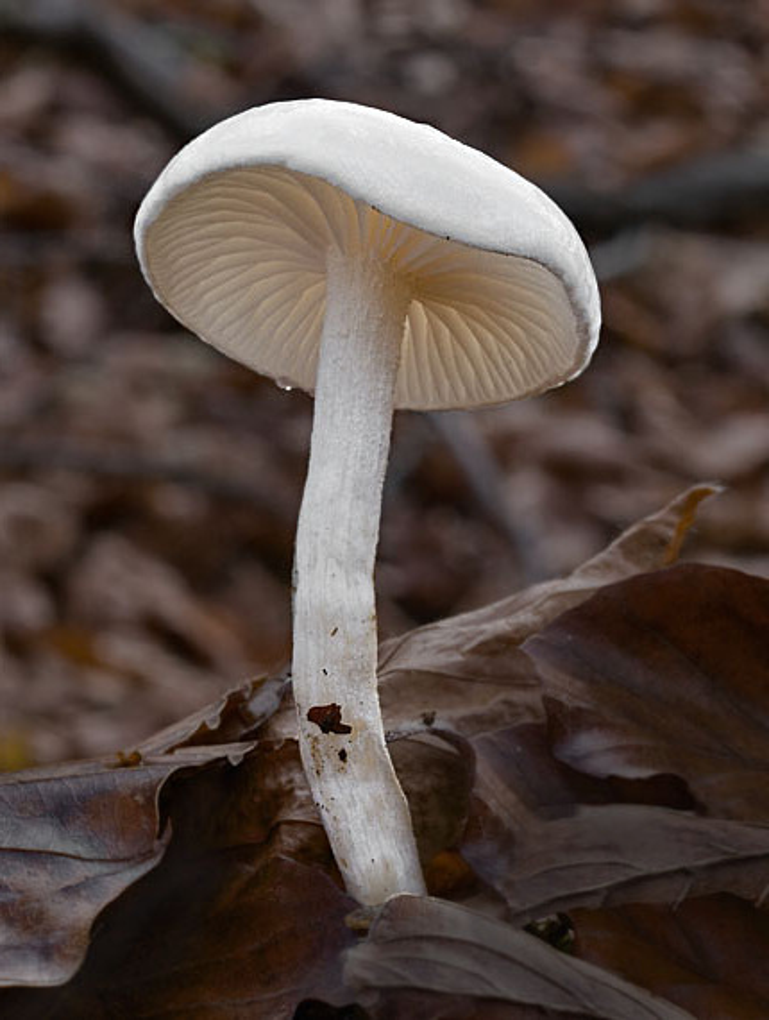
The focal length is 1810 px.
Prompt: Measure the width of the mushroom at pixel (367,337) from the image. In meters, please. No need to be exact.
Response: 0.04 meters

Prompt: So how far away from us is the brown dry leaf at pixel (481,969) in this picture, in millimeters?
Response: 150 millimeters

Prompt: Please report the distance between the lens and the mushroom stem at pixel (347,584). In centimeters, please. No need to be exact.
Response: 17 centimeters

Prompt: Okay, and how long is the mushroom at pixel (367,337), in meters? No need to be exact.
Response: 0.08 meters

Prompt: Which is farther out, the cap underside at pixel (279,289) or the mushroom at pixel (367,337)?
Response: the cap underside

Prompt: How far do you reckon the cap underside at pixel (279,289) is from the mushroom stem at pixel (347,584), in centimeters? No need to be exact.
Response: 5 centimeters

